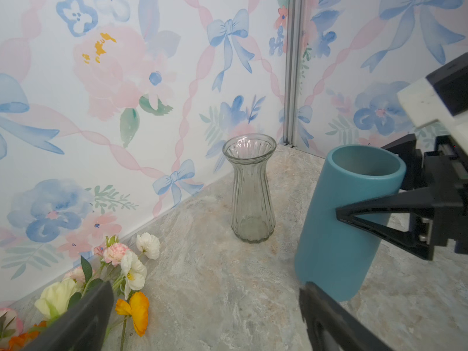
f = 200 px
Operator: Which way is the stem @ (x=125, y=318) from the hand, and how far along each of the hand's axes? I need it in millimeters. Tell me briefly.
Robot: Roughly 148 millimeters left, 297 millimeters down and 162 millimeters forward.
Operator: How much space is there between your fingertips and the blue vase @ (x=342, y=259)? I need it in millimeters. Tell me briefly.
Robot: 244 millimeters in a straight line.
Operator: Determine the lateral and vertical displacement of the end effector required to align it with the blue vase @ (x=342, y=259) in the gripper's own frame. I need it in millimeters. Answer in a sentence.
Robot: The alignment correction needed for the blue vase @ (x=342, y=259) in gripper coordinates is 180 millimeters right and 112 millimeters down.
